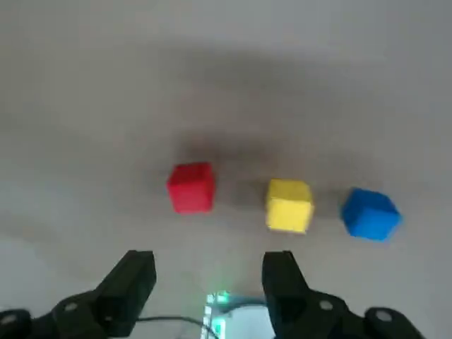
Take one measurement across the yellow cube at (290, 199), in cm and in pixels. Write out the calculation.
Physical size ≈ 7.0 cm
Edges: (286, 231), (293, 179)
Size in the image = √((293 - 286)² + (231 - 179)²) = 52 px
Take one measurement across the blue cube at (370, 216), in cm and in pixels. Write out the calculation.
Physical size ≈ 6.7 cm
Edges: (366, 238), (376, 191)
Size in the image = √((376 - 366)² + (238 - 191)²) = 48 px
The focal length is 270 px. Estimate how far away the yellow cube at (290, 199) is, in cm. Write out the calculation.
Depth = focal length × physical size / size in the image = 270 × 7.0 / 52 = 36.3 cm
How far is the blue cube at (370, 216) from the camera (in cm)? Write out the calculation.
Depth = focal length × physical size / size in the image = 270 × 6.7 / 48 = 37.7 cm
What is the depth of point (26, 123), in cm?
36.4
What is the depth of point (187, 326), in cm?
61.1
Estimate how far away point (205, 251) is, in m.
0.472
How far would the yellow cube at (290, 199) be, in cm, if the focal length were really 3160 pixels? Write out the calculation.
Depth = focal length × physical size / size in the image = 3160 × 7.0 / 52 = 425.4 cm
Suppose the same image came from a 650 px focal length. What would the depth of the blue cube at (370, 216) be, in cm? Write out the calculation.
Depth = focal length × physical size / size in the image = 650 × 6.7 / 48 = 90.7 cm
